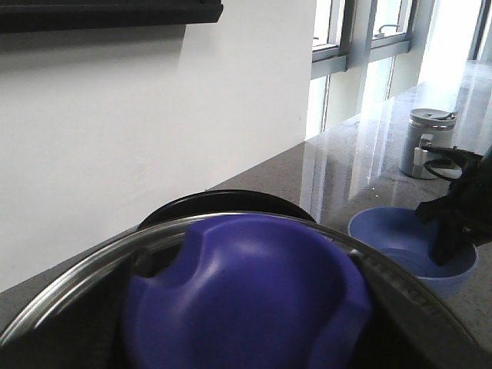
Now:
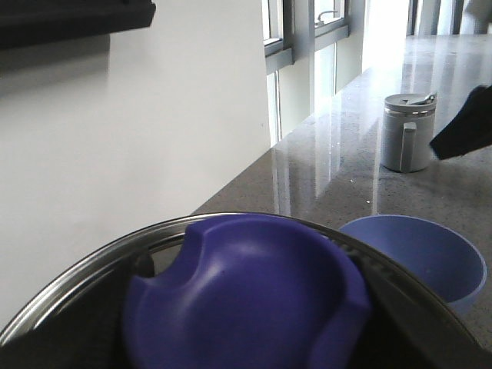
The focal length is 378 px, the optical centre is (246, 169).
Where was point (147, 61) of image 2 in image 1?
[211, 49]
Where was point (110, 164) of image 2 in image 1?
[169, 125]
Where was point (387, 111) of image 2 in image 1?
[411, 121]
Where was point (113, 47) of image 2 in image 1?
[187, 33]
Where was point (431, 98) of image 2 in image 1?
[452, 116]
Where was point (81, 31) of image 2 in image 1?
[168, 21]
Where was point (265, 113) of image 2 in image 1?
[304, 108]
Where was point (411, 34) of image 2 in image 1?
[473, 58]
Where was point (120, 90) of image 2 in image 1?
[186, 69]
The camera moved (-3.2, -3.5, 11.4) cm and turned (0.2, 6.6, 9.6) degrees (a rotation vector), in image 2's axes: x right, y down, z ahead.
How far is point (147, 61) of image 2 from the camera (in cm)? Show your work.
In image 1: (211, 49)
Lens distortion: small
With the camera's turn undone = (211, 49) rotated by (-0.2, -6.6, -9.6) degrees = (147, 59)
Parallax in y = 59 - 61 = -2 px, too small to triangulate
Depth by eye ≈ 48.1 cm
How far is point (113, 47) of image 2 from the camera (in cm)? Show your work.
In image 1: (187, 33)
Lens distortion: small
With the camera's turn undone = (187, 33) rotated by (-0.2, -6.6, -9.6) degrees = (119, 46)
Parallax in x = 119 - 113 = 6 px, too small to triangulate
Depth by eye ≈ 43.5 cm
